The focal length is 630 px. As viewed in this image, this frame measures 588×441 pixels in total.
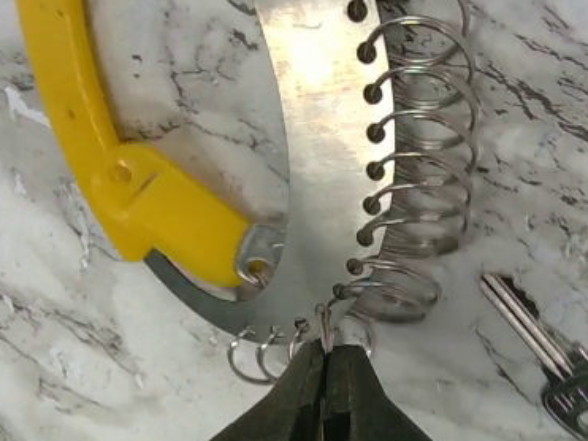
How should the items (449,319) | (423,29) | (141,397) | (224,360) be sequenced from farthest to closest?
(141,397), (224,360), (449,319), (423,29)

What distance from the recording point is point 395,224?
0.14m

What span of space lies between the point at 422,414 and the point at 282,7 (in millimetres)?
110

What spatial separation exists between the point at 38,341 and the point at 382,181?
0.496 feet

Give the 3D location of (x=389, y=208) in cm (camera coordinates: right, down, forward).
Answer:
(2.2, -0.3, 14.2)

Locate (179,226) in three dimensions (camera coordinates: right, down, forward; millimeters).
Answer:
(-29, 2, 164)

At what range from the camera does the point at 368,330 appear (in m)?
0.16

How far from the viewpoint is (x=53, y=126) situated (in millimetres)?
172

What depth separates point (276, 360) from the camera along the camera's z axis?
18.3 centimetres

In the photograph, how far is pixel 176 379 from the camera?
205 millimetres

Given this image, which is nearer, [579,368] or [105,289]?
[579,368]

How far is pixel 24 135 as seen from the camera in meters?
0.19

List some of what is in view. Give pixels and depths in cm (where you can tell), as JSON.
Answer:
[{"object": "keyring", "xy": [308, 99]}, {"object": "yellow handle", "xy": [105, 132], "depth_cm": 16.8}]

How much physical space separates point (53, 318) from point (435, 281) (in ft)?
0.45

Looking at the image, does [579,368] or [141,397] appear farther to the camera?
[141,397]

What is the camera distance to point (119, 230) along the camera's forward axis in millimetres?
172

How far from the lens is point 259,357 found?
185 mm

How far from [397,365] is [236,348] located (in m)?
0.05
